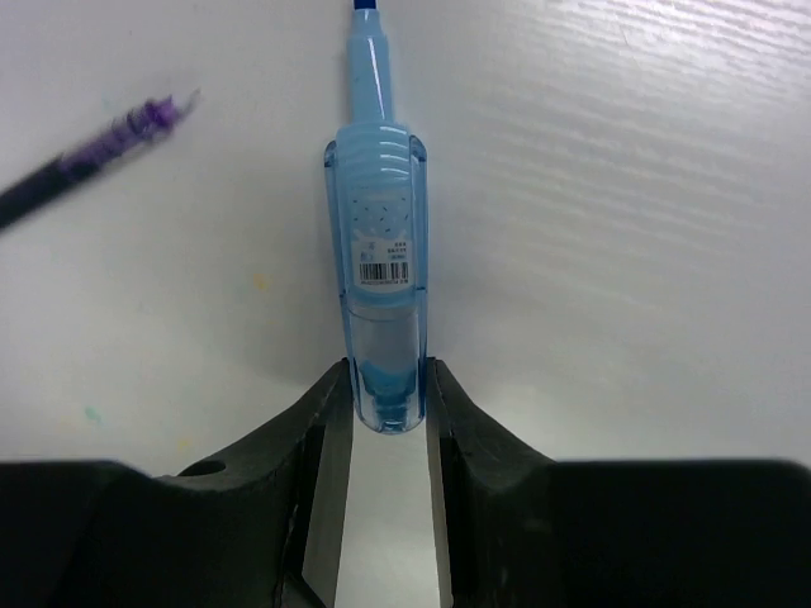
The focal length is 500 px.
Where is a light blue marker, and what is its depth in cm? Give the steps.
Pixel: (380, 215)
Opposite edges: (331, 218), (427, 215)
Apparent span = √((427 − 331)² + (218 − 215)²) = 96 px
Real span ≈ 2.7 cm
Distance = focal length × real span / apparent span = 500 × 2.7 / 96 = 14.1 cm
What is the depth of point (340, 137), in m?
0.13
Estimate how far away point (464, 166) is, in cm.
14.0
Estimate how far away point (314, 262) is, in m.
0.15
